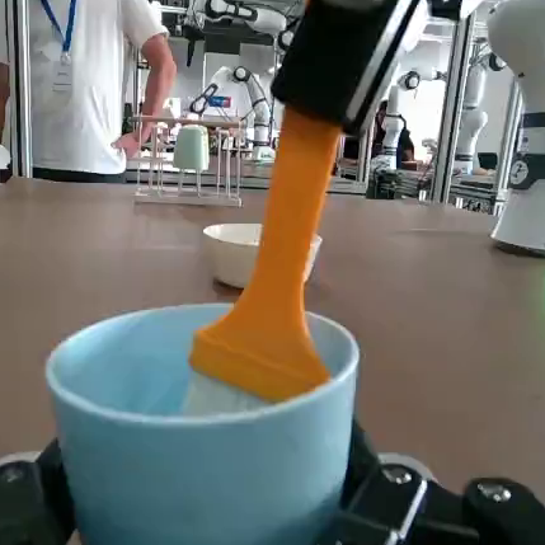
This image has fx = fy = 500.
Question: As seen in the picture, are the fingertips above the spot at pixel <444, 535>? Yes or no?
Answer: Yes.

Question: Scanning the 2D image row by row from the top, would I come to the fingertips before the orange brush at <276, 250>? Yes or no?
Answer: No.

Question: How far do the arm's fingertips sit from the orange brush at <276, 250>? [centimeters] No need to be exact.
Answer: That's about 6 centimeters.

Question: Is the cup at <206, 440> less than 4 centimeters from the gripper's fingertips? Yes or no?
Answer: No.

